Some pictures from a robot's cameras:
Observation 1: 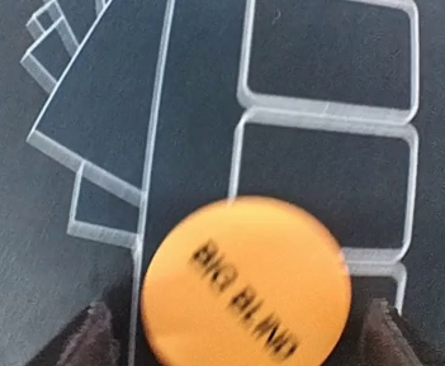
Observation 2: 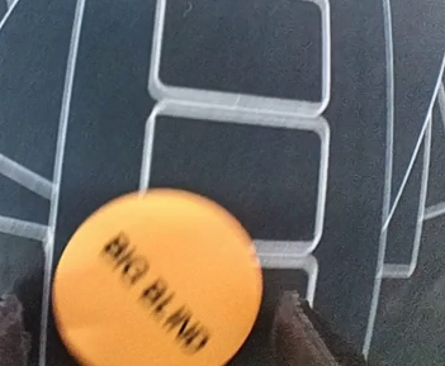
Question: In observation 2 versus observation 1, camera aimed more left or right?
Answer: right

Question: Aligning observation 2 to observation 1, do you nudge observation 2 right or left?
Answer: right

